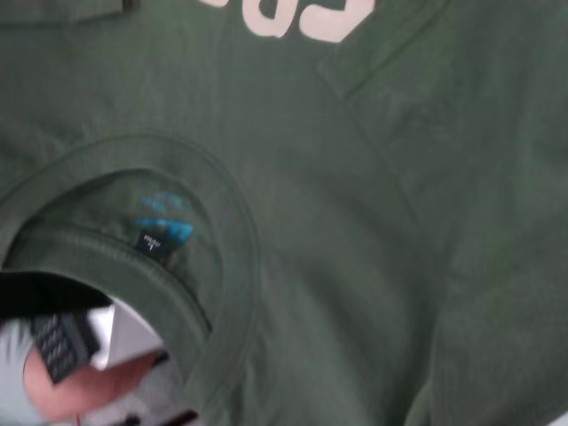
In this image, the depth of the spot at pixel 130,39 is roughly 315 mm.
The spot at pixel 209,30 has a depth from the camera of 280 mm.
Along the camera's viewing axis, the spot at pixel 300,18 is 244 mm out.
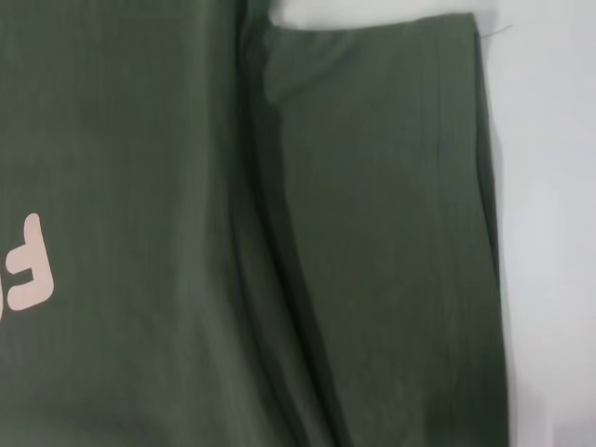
In this image, the depth of the spot at pixel 239,257 is roughly 225 mm.
The spot at pixel 579,27 has a depth from the camera of 192 mm.
Along the camera's viewing axis, the sleeve near 391,233 is 215 mm out.
